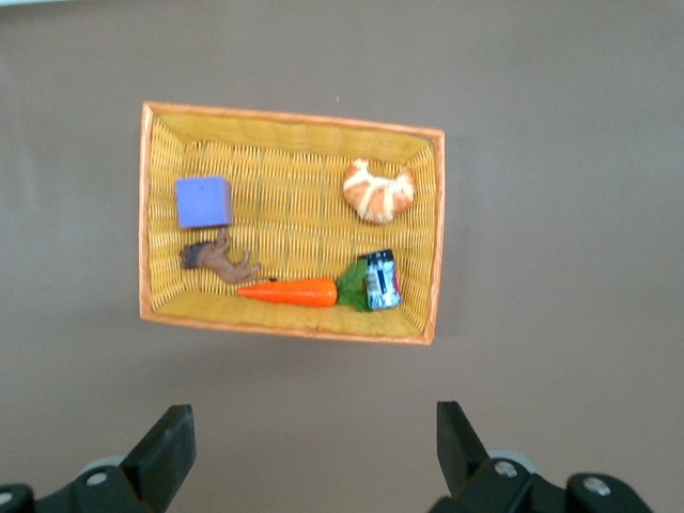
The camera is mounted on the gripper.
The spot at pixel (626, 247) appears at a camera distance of 62 cm.
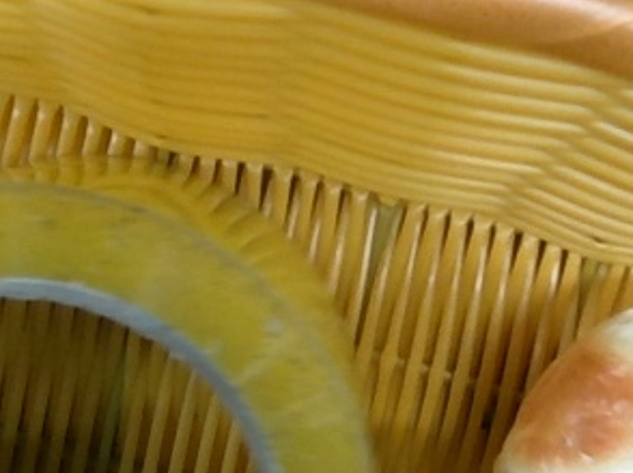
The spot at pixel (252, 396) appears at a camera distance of 13 cm.
